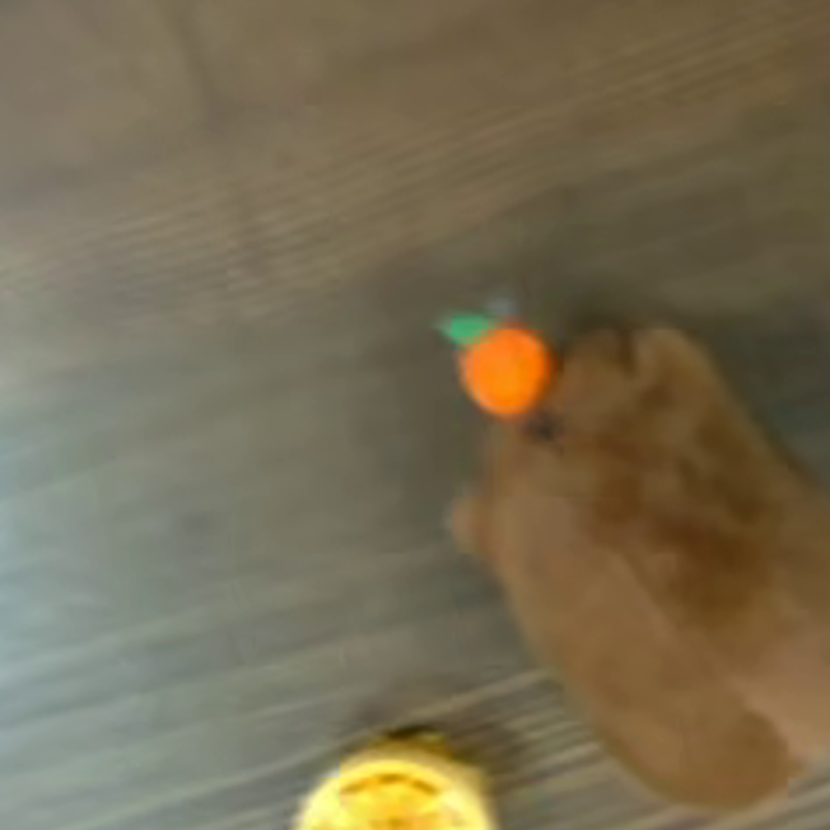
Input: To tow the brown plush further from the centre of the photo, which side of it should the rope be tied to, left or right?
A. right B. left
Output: A
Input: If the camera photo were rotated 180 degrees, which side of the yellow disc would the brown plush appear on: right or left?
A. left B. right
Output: A
